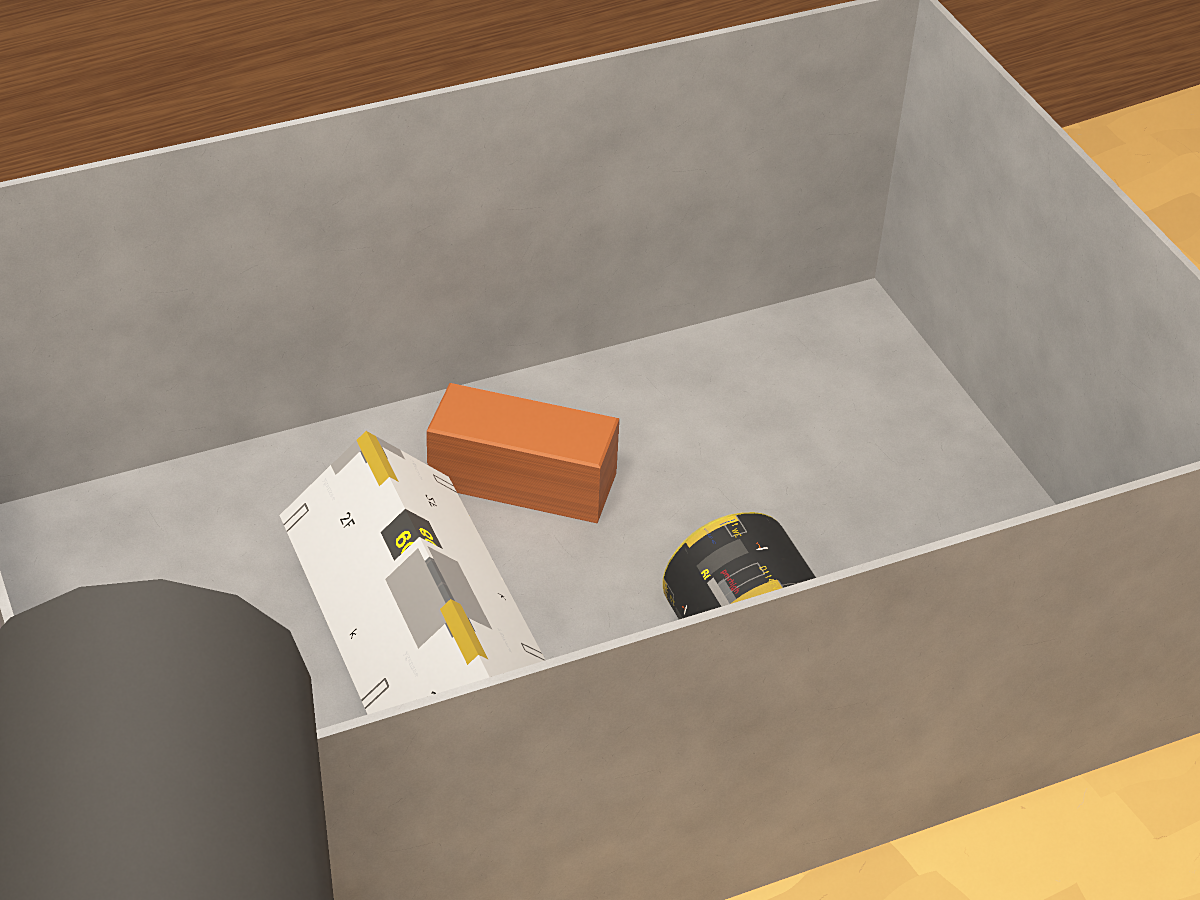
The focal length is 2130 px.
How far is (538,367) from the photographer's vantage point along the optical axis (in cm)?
132.1

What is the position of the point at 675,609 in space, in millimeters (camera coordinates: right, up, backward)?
(40, -85, -1139)

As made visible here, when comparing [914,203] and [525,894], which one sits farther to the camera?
[914,203]

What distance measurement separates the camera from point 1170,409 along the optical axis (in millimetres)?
1114

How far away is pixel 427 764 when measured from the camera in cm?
87.6

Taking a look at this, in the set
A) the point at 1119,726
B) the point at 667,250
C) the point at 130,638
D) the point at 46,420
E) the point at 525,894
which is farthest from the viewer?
the point at 667,250

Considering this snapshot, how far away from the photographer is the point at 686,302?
1.339 m

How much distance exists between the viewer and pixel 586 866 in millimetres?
978

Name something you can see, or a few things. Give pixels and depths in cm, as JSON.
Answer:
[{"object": "box", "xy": [404, 578], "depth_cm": 107.6}]

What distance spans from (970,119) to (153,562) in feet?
1.741

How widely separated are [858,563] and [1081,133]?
18.59 inches

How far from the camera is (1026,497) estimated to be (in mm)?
1254

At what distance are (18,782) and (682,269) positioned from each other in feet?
2.544

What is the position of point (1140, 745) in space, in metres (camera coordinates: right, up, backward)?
(0.284, -0.155, -1.117)

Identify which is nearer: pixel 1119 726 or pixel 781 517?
pixel 1119 726

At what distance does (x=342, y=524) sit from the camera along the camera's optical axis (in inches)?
44.03

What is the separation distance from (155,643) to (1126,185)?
1.017 metres

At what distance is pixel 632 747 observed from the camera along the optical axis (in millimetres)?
928
